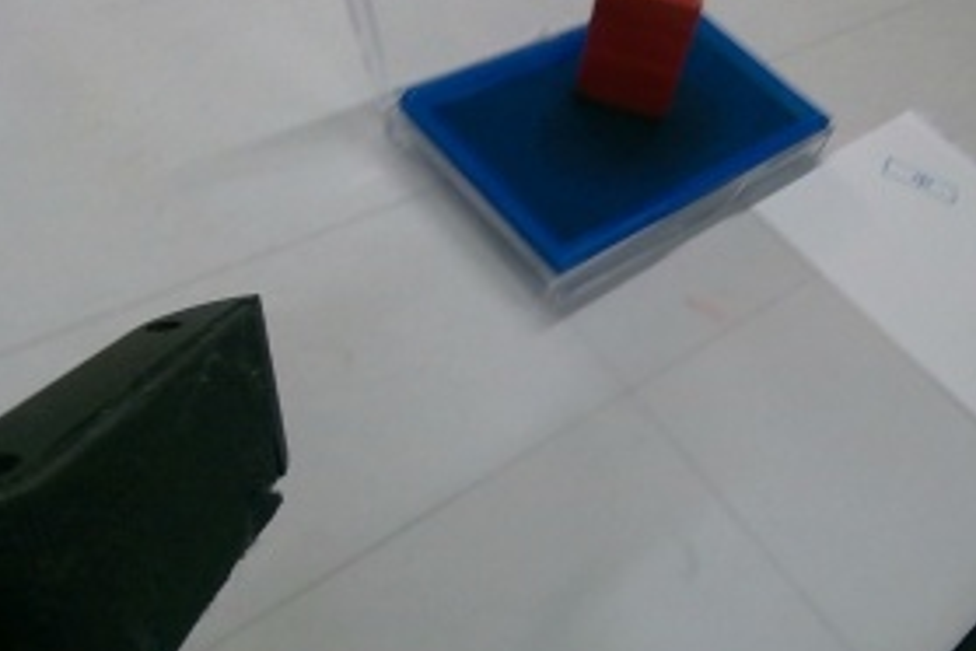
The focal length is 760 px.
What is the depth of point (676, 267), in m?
0.247
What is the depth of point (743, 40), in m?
0.322
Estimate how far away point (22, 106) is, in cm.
22.6
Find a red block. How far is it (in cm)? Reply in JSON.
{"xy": [645, 15], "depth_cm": 22.8}
